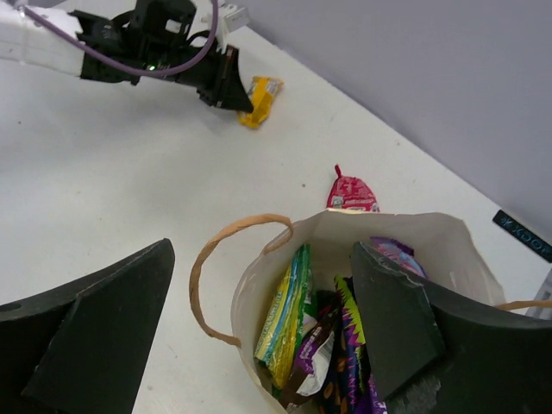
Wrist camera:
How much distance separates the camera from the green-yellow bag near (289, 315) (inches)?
12 inches
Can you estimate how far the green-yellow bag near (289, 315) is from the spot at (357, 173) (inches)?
14 inches
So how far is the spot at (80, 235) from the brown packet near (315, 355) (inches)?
16 inches
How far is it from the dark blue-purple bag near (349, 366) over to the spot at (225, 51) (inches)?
18 inches
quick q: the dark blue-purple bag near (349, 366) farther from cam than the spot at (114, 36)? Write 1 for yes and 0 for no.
0
